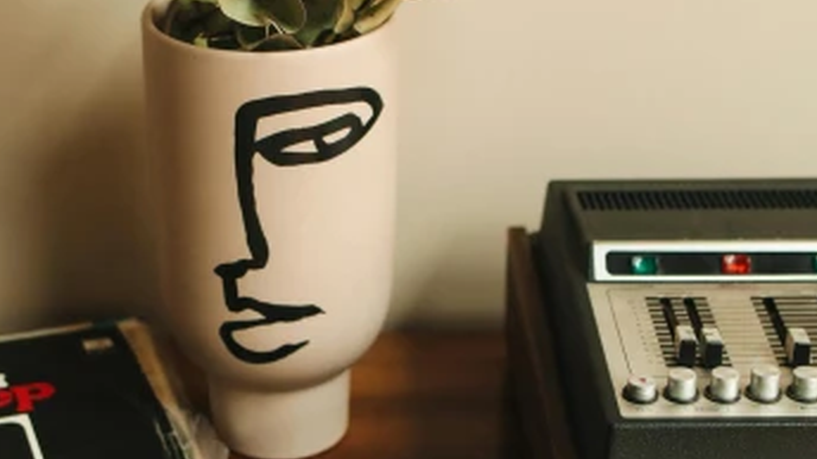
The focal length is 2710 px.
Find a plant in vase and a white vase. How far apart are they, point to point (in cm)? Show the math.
Plant in vase: pixel (312, 27), depth ≈ 156.7 cm
White vase: pixel (271, 224), depth ≈ 155.4 cm
Offset in the image plane ≈ 11.6 cm
Depth offset = 156.7 - 155.4 = 1.3 cm
Distance = √(offset in the image plane² + depth offset²) = √(11.6² + 1.3²) = 11.7 cm
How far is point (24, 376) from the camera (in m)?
1.711
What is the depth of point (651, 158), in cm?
180.6
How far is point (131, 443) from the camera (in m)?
1.643
